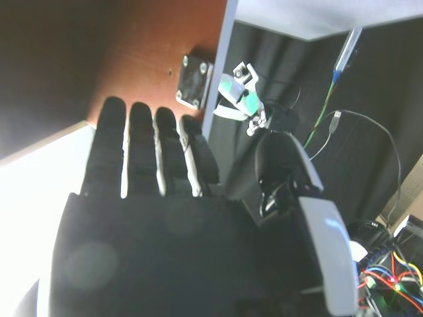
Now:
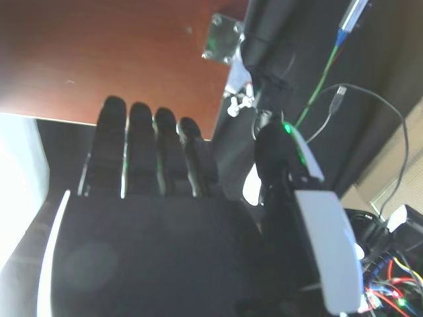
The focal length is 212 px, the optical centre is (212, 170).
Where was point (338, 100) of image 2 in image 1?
[335, 122]
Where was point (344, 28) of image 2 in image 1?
[337, 68]
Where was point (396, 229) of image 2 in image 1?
[398, 233]
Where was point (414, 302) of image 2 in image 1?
[409, 287]
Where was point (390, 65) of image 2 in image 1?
[400, 101]
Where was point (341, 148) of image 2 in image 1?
[360, 180]
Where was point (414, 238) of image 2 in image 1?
[415, 241]
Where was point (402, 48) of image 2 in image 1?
[409, 86]
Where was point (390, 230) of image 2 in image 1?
[394, 235]
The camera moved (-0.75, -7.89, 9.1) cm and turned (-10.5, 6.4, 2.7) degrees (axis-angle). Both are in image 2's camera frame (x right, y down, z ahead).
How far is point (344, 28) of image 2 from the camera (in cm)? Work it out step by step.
Same point in image 1: (337, 68)
Lens distortion: too large to triangulate
Depth ≈ 33.3 cm
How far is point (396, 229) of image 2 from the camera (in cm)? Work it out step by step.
Same point in image 1: (398, 233)
Lens distortion: too large to triangulate
Depth ≈ 37.8 cm
